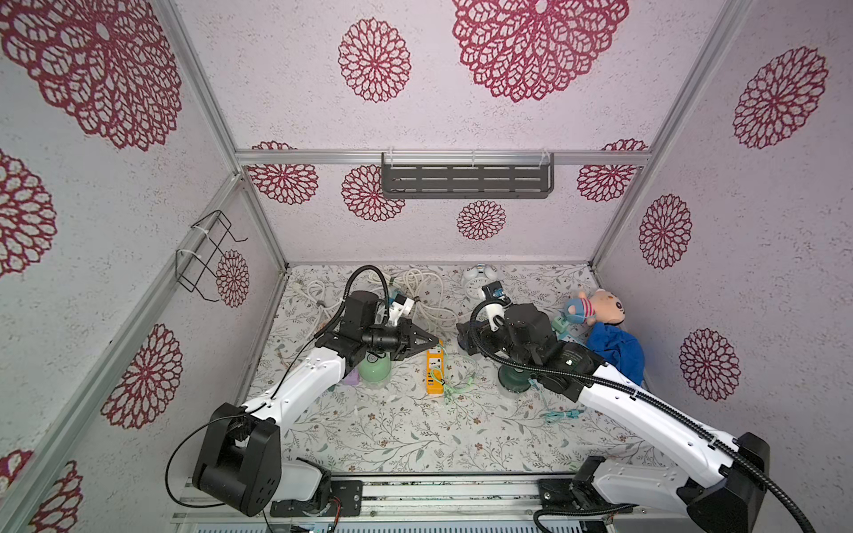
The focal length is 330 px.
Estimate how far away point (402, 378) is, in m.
0.947
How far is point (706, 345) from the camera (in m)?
0.801
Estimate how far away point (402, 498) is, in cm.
76.7
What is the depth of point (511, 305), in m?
0.618
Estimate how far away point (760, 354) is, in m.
0.674
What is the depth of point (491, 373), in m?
0.955
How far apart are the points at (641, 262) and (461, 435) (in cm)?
76.2
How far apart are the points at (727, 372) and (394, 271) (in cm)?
96.3
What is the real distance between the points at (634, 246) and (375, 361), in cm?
89.9
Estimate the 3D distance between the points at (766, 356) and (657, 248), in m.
0.399
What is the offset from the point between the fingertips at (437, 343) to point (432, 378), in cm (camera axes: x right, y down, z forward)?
-0.9, 11.8, 14.2
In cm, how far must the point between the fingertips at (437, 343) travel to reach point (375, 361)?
19.7
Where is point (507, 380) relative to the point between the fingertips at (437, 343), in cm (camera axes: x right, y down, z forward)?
18.4, 10.9, 8.8
